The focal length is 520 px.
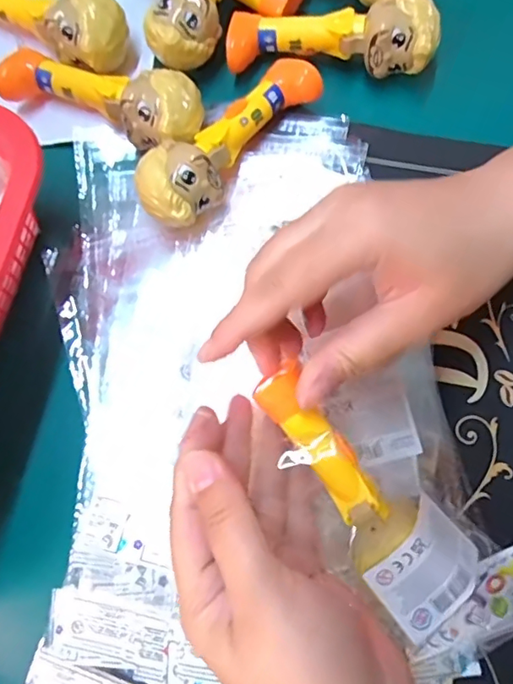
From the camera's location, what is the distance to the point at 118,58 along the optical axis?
0.322 m

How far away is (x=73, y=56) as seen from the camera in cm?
31.9

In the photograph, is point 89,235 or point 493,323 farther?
point 89,235

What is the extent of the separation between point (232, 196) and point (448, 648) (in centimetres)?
26.7

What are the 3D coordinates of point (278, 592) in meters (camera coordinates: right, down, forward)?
(0.008, 0.088, 0.183)

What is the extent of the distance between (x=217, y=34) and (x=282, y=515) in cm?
27.7

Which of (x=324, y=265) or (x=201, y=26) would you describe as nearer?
(x=324, y=265)

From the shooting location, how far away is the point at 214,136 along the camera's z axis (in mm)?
301

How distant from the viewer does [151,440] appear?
0.284 meters

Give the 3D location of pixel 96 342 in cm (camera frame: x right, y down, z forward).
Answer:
(-9.1, 0.0, 30.0)

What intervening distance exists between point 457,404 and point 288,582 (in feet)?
0.486

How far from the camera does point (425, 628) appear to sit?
0.215m

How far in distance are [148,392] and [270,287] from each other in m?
0.126

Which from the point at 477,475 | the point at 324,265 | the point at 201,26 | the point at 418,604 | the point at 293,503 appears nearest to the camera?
the point at 324,265

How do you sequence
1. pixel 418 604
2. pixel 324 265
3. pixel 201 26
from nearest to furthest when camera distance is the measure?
pixel 324 265
pixel 418 604
pixel 201 26

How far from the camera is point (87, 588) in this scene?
0.273m

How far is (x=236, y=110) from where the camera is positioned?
0.306m

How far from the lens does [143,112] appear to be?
29.2cm

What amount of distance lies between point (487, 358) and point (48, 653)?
283 millimetres

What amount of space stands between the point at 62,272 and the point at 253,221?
0.115 meters

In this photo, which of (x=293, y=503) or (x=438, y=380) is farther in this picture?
(x=438, y=380)

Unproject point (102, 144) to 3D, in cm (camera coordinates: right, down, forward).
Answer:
(-9.6, -12.3, 32.9)

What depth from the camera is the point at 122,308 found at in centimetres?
30.5
